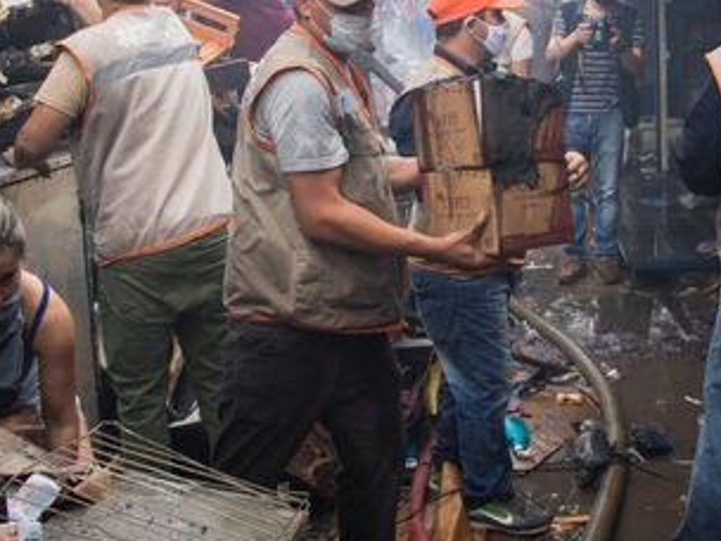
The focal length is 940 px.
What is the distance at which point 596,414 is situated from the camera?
5.61 m

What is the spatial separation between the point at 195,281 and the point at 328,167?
1.41m

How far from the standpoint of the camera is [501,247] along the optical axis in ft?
9.85

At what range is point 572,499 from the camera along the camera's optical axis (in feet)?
15.4

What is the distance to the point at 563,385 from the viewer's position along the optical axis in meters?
6.08

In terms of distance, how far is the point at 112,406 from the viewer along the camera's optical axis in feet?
17.0

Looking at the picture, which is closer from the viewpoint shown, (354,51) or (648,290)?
(354,51)

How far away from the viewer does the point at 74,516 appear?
2607 millimetres

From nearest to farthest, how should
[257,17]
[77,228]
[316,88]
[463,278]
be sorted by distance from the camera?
[316,88] < [463,278] < [77,228] < [257,17]

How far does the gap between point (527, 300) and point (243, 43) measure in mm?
3110

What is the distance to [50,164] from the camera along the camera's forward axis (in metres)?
4.76

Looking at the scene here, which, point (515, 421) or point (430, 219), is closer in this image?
point (430, 219)

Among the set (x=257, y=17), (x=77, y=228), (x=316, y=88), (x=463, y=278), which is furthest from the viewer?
(x=257, y=17)

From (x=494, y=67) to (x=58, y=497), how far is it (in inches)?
117

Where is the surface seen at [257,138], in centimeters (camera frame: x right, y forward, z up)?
(-32, 304, 42)

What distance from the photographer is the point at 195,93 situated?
4.17 m

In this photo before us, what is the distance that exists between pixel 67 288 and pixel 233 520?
2553 millimetres

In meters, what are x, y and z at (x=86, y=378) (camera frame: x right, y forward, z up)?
(-1.33, 4.86, -0.52)

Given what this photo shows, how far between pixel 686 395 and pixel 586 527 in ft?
6.50

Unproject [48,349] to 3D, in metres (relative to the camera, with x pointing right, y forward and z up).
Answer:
(-1.03, 3.32, -0.26)

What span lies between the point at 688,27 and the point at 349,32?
27.0 ft

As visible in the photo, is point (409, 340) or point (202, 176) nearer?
point (202, 176)

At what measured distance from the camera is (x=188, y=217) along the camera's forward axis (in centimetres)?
404
